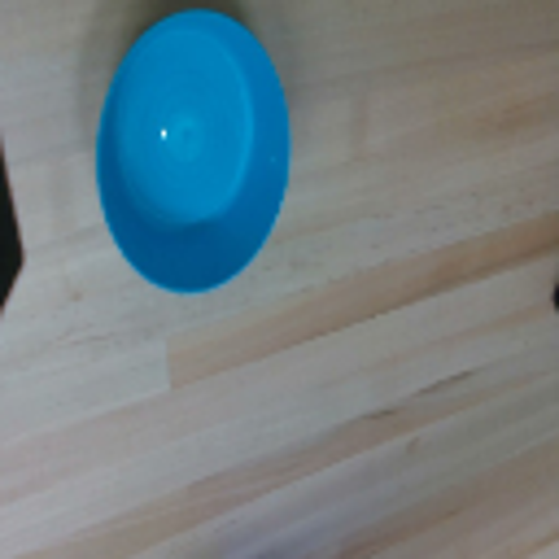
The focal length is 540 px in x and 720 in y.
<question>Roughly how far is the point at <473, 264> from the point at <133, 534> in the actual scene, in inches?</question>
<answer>About 13.1 in apart.</answer>
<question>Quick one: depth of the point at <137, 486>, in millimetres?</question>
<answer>I'd say 428 mm.</answer>
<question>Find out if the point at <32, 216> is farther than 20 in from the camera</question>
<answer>nope</answer>
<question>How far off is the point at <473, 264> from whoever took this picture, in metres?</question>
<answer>Roughly 0.472 m from the viewpoint.</answer>
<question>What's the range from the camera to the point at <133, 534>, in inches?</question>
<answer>Somewhere near 17.4 in.</answer>
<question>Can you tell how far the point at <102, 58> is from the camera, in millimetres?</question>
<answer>320 mm from the camera.</answer>
